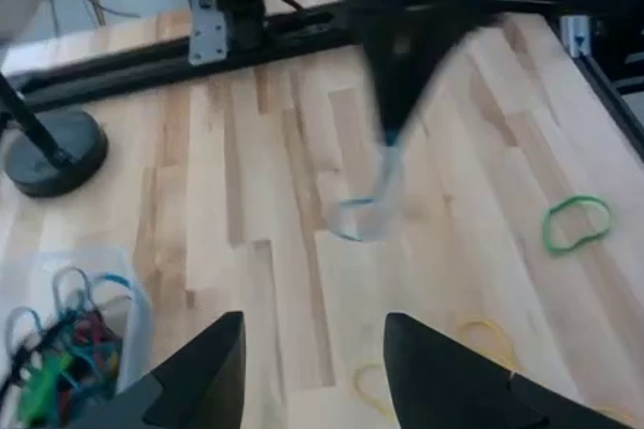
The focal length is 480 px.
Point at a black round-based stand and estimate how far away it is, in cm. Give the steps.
Location: (43, 180)
Endpoints: (21, 191), (93, 118)
Size in the image = √((93 − 21)² + (191 − 118)²) = 103 px
Real size ≈ 12.5 cm
Distance from the camera = focal length × real size ÷ size in the image = 480 × 12.5 ÷ 103 = 58.3 cm
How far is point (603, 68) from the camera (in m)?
0.66
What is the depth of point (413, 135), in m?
0.51
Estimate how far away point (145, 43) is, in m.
0.69
